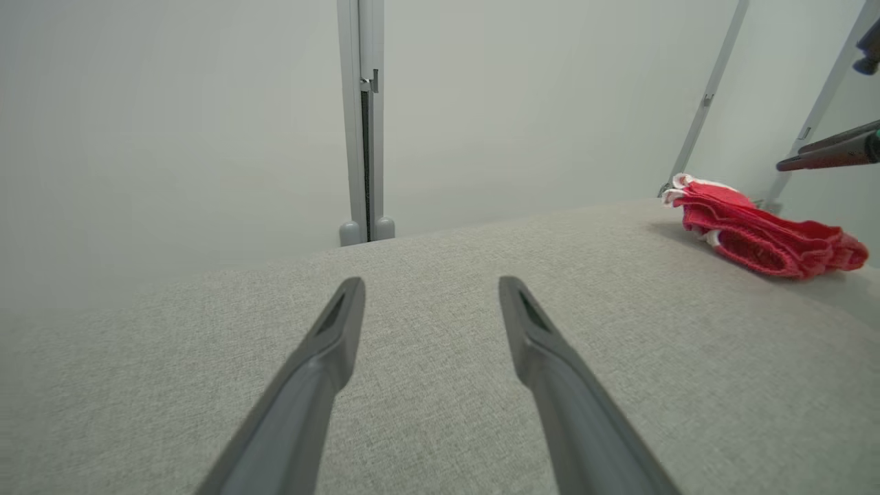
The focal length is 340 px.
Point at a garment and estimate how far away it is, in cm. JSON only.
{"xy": [756, 234], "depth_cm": 31.7}
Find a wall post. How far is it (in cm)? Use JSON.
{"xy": [364, 138], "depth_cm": 60.8}
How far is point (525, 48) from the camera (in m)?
0.646
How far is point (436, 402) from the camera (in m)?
0.172
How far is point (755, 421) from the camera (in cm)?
17.3
